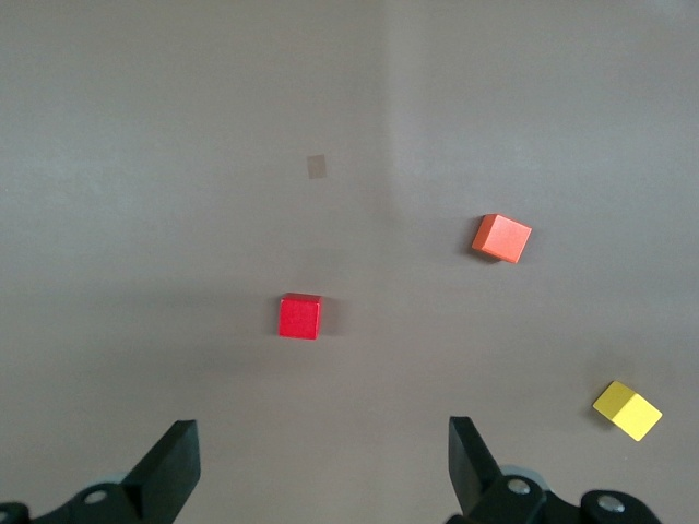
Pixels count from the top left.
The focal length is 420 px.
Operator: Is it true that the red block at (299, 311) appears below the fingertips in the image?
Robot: No.
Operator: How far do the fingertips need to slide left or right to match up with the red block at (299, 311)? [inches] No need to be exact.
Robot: Estimate: 2 inches to the left.
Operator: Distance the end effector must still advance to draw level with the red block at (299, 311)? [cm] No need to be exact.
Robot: The red block at (299, 311): 37 centimetres.
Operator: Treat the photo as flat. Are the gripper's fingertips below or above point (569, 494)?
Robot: The gripper's fingertips appear above point (569, 494) in the photo.
